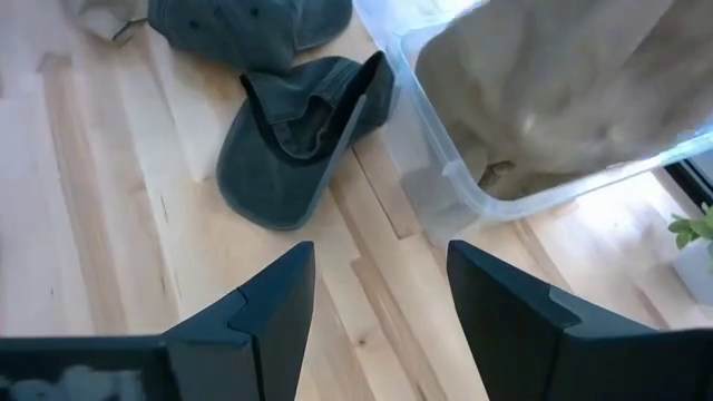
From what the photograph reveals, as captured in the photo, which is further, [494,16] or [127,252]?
[127,252]

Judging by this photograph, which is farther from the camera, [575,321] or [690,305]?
[690,305]

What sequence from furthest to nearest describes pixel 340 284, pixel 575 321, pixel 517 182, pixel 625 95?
pixel 340 284
pixel 517 182
pixel 625 95
pixel 575 321

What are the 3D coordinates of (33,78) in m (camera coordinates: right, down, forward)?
(-0.374, -0.142, 0.417)

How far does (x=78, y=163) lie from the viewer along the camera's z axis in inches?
14.97

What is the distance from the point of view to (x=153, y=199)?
37.2 centimetres

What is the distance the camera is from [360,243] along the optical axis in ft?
1.235

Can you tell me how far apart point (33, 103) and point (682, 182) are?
2.558 feet

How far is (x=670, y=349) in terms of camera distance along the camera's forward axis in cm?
4.1

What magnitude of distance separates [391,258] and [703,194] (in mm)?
404

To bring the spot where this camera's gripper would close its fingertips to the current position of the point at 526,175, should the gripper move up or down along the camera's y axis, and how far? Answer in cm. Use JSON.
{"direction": "up", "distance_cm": 4.0}

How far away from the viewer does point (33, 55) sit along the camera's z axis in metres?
0.431

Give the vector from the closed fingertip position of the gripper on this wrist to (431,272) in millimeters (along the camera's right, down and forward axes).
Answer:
(68, 55, 262)

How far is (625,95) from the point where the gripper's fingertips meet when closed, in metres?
0.238

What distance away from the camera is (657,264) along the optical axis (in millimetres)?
399

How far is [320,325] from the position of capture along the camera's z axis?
13.35 inches

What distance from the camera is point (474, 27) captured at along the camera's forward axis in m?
0.273

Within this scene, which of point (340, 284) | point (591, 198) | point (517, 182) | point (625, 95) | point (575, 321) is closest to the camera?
point (575, 321)

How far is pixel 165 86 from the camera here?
1.416 feet

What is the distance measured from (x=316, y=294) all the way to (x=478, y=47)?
258 mm

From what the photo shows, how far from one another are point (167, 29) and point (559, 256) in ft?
1.645

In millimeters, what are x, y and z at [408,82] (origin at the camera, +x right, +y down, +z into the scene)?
(46, -102, 314)

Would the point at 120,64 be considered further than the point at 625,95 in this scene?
Yes

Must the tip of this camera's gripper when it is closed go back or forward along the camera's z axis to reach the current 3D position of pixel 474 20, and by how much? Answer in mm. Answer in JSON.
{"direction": "forward", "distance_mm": 163}

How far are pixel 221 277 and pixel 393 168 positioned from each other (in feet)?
0.713

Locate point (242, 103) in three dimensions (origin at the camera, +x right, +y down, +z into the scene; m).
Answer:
(-0.135, -0.117, 0.433)

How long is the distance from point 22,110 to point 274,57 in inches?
11.23
